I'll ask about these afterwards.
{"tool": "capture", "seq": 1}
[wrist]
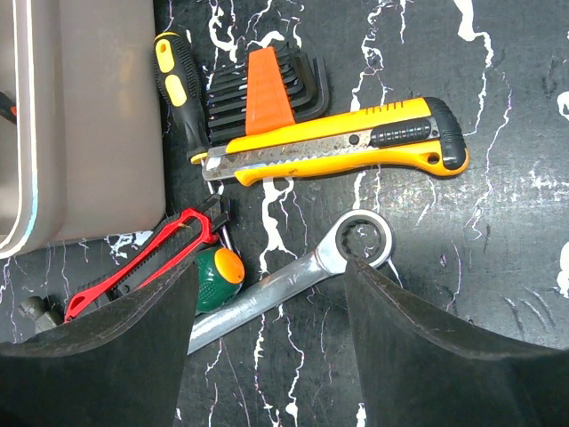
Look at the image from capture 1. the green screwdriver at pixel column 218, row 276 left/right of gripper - Left
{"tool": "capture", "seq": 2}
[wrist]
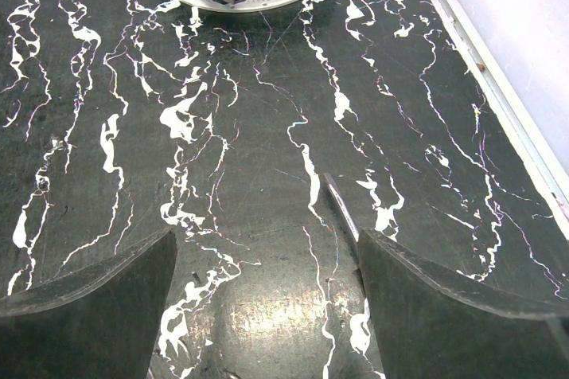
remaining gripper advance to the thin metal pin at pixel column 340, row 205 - 5.5 cm
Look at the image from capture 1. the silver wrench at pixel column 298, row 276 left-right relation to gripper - Right
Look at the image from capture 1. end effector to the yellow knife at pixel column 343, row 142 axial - 7.8 cm
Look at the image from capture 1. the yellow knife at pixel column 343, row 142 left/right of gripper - Right
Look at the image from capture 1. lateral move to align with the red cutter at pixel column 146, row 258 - Left: 8.0 cm
